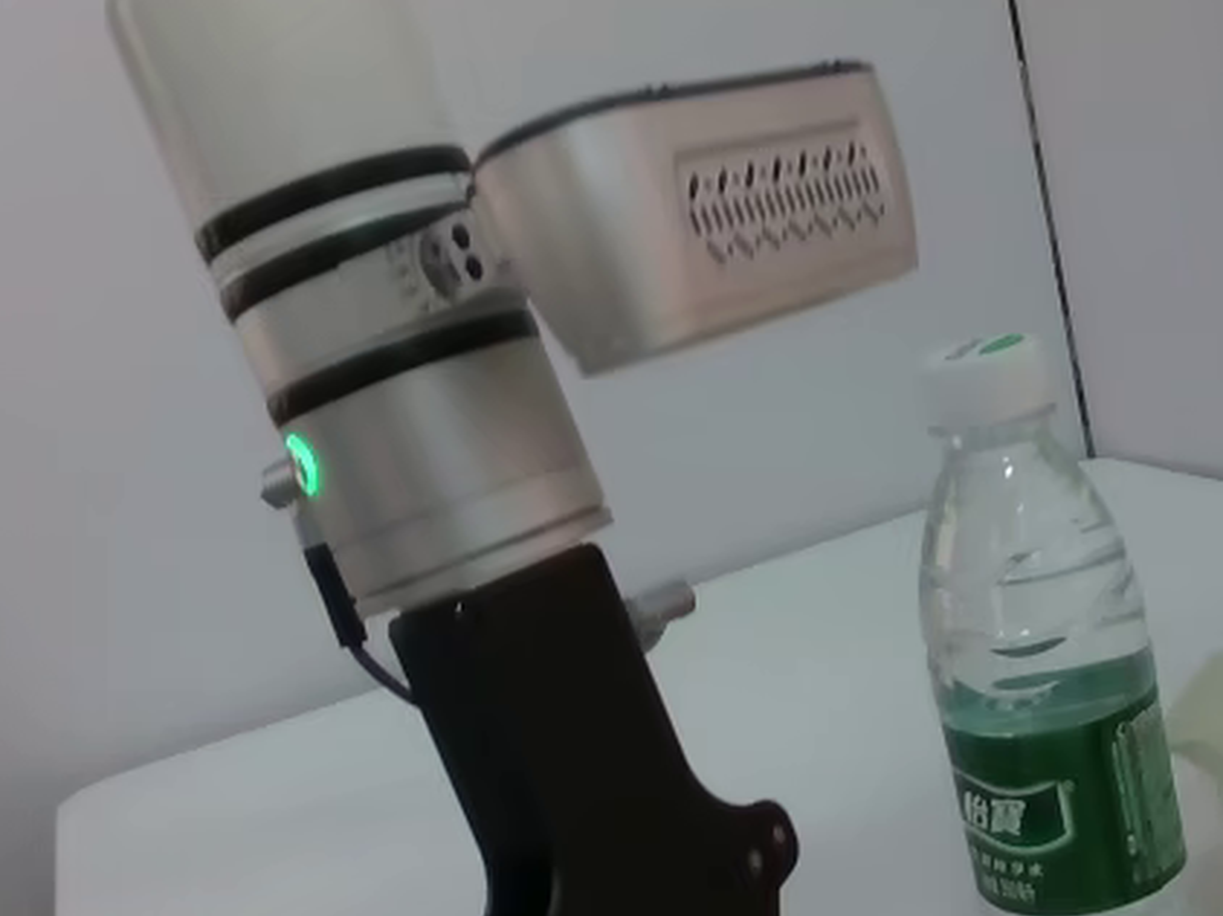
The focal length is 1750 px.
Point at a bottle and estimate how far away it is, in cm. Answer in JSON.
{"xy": [1036, 618], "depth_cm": 44.3}
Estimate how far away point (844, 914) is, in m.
0.555
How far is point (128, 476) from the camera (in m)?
0.865
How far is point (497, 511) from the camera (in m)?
0.343
